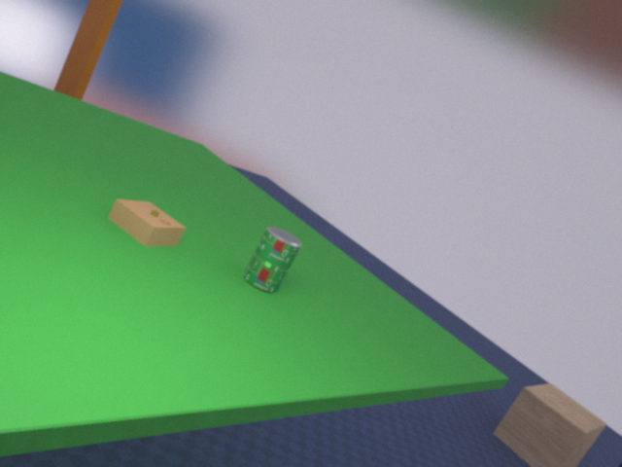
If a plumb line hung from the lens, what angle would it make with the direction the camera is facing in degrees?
roughly 78 deg
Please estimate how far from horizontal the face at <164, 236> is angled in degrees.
roughly 90 deg
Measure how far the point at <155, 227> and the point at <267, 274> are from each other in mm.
roughly 220 millimetres
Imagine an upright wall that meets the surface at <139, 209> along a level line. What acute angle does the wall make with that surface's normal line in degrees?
roughly 1 deg
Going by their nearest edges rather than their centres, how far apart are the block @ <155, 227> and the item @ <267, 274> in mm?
roughly 136 millimetres
